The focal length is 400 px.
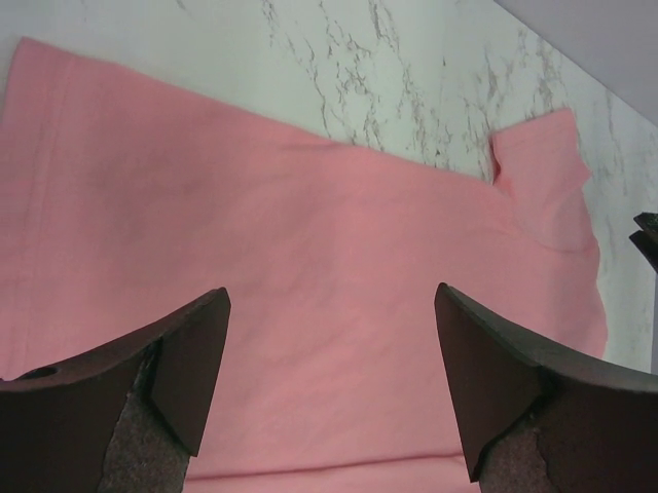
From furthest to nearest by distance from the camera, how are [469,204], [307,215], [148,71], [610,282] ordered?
1. [610,282]
2. [469,204]
3. [307,215]
4. [148,71]

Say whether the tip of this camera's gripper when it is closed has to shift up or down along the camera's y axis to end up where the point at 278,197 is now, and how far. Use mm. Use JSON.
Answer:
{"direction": "up", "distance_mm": 52}

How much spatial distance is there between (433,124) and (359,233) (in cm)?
12.6

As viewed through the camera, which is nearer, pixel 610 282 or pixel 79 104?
pixel 79 104

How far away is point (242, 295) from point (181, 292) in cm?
3.7

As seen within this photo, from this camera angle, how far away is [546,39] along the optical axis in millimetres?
454

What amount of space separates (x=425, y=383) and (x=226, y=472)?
0.175 meters

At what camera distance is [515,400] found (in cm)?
8.4

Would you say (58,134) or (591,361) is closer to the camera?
(591,361)

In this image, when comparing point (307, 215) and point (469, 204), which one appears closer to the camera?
point (307, 215)

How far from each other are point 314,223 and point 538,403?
22.1 cm

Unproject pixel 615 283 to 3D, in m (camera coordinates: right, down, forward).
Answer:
(0.385, 0.050, 0.548)

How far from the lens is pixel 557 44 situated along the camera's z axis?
461 mm

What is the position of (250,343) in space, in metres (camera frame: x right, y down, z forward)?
(-0.054, 0.061, 0.258)

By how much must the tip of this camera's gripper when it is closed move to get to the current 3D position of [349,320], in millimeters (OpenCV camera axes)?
(12, 36, 152)

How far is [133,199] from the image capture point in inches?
8.70

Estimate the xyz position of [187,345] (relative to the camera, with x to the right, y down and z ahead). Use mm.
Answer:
(-39, 26, 107)

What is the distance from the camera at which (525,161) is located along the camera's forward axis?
1.391 ft

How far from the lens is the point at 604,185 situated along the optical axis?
1.743ft

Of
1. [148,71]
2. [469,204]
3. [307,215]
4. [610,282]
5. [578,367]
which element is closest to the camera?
[578,367]

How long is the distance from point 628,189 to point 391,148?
1.488 ft

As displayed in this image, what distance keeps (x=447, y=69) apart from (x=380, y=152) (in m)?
0.117

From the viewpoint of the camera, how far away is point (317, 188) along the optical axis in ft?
0.939

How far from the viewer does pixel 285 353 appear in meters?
0.272

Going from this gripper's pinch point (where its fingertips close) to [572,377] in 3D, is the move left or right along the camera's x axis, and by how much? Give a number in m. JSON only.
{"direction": "right", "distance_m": 0.043}

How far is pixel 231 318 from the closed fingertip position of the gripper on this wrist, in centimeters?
12.3

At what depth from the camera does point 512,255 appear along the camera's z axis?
0.414 metres
